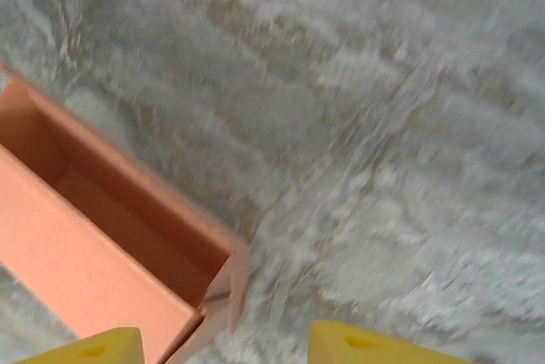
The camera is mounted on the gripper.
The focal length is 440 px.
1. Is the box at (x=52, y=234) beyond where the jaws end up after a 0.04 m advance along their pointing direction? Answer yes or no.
Yes.
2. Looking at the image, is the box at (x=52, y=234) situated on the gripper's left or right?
Left.
